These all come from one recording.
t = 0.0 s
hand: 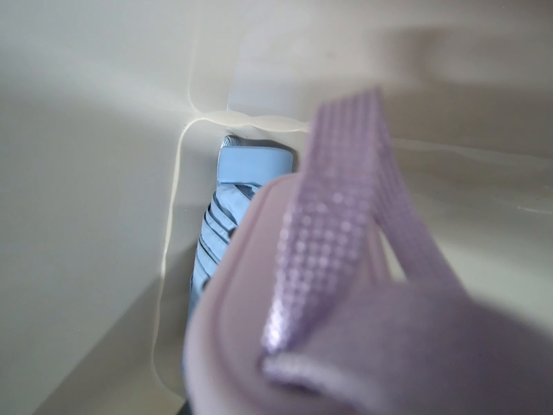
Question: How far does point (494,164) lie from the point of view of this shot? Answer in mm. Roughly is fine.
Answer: 112

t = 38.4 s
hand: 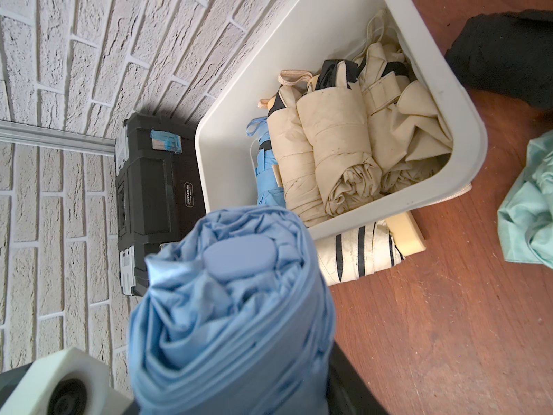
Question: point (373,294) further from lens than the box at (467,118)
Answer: Yes

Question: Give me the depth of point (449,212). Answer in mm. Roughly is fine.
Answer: 267

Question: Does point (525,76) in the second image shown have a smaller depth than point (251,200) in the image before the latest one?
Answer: No

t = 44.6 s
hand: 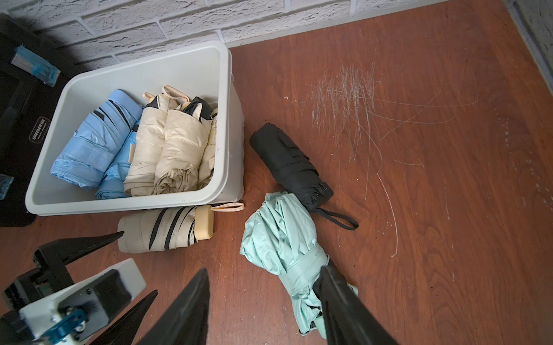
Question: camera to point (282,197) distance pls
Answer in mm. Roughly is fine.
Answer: 274

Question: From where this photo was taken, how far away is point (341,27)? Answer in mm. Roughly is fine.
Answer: 414

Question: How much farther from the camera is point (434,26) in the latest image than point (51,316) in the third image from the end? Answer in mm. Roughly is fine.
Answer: 259

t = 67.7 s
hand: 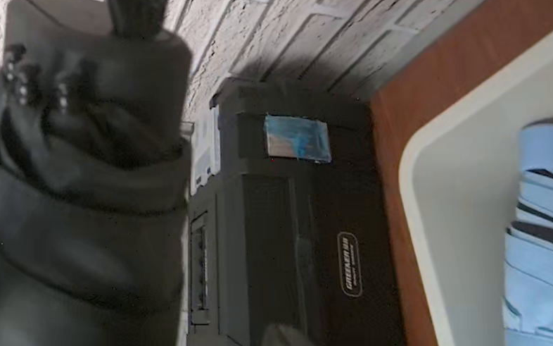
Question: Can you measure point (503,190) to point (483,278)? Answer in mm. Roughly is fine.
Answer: 53

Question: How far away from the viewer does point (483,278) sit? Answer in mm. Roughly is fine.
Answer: 339

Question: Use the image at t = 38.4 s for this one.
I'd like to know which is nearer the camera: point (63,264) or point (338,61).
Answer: point (338,61)

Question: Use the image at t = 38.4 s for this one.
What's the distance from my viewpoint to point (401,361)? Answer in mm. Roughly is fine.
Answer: 299

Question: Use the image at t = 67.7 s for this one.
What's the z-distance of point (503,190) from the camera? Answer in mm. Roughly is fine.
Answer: 357

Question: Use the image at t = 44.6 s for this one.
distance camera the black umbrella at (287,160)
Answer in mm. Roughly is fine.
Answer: 300

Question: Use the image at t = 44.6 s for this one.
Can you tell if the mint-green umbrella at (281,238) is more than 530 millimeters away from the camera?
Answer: No

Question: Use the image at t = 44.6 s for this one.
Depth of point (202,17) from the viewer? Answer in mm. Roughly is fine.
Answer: 440

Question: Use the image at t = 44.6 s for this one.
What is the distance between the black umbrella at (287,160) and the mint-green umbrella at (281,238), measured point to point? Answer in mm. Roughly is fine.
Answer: 108

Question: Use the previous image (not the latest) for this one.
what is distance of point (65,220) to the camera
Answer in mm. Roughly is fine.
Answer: 411

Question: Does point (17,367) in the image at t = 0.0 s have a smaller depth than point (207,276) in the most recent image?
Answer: Yes

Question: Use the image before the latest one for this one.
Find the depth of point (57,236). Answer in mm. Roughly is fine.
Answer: 403

